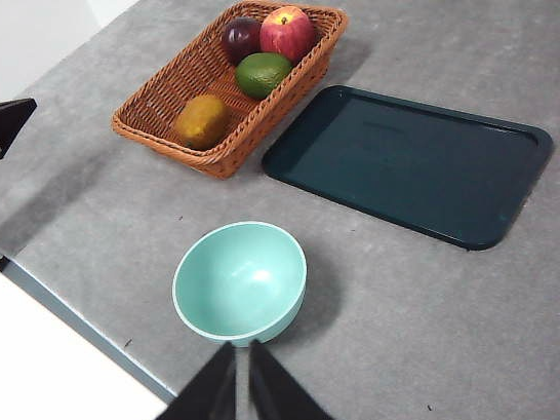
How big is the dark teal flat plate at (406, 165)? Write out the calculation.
Physical size: about 26.9 cm
Edge pixels: (298, 116), (526, 197)
Apparent size = sqrt((526 - 298)^2 + (197 - 116)^2) = 242 px
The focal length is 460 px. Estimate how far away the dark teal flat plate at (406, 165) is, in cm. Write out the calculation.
Depth = focal length * physical size / apparent size = 460 * 26.9 / 242 = 51.1 cm
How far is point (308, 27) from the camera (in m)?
0.579
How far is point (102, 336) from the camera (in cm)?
46.9
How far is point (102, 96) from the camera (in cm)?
74.0
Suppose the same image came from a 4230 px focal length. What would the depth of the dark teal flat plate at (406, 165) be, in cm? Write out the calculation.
Depth = focal length * physical size / apparent size = 4230 * 26.9 / 242 = 470.2 cm
